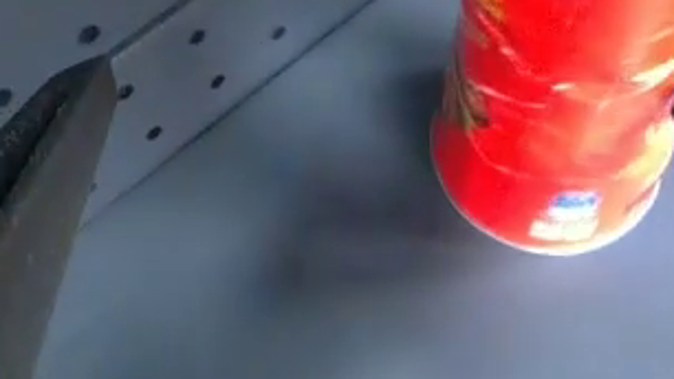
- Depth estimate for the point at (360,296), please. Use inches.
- 8.1 in
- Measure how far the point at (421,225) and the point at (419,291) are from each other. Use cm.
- 2.0 cm
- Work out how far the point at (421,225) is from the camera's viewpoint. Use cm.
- 21.3 cm
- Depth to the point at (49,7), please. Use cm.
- 15.7 cm
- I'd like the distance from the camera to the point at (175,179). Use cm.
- 22.0 cm
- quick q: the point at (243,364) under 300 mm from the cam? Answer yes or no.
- Yes
